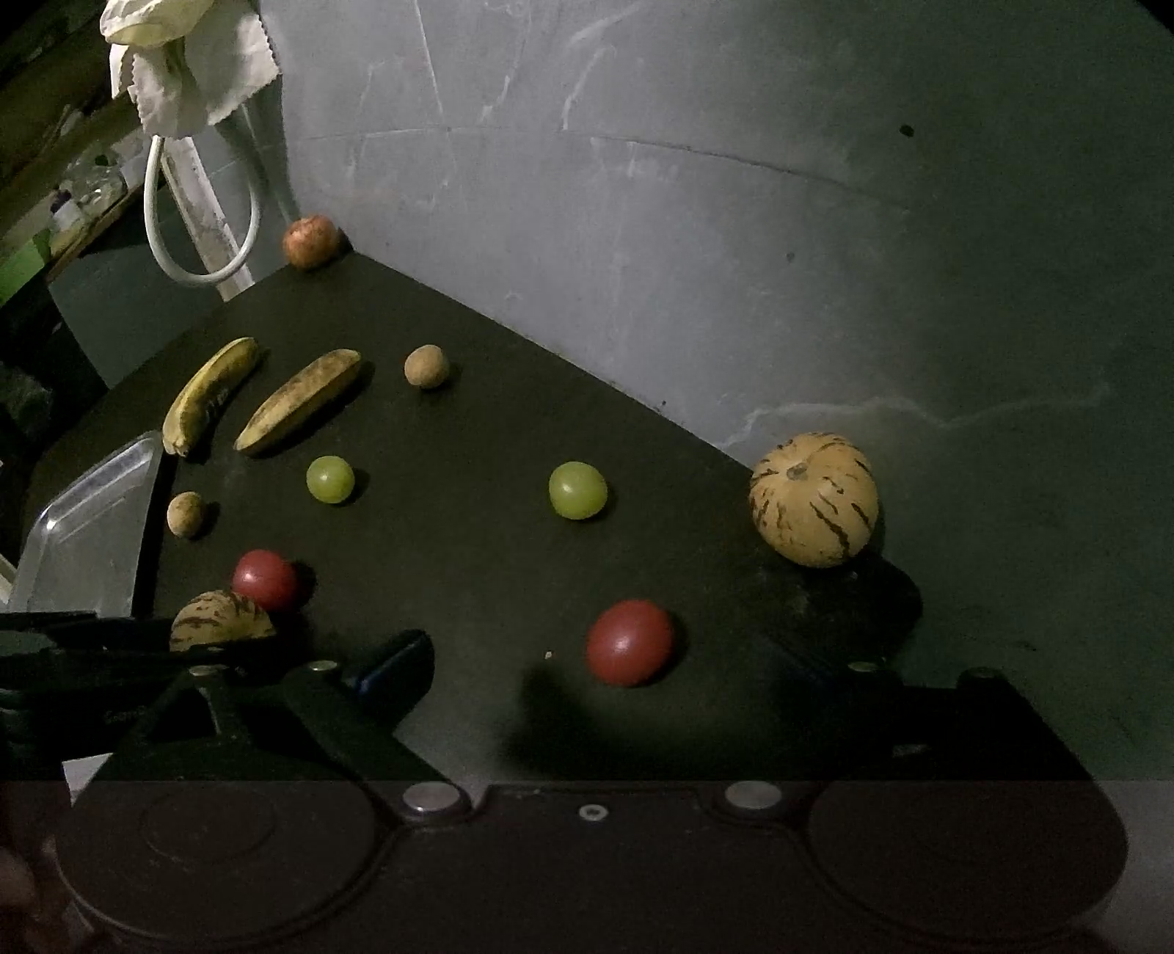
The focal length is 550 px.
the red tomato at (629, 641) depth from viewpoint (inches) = 7.3
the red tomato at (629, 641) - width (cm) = 3.0
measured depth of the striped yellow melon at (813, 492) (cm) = 18.8
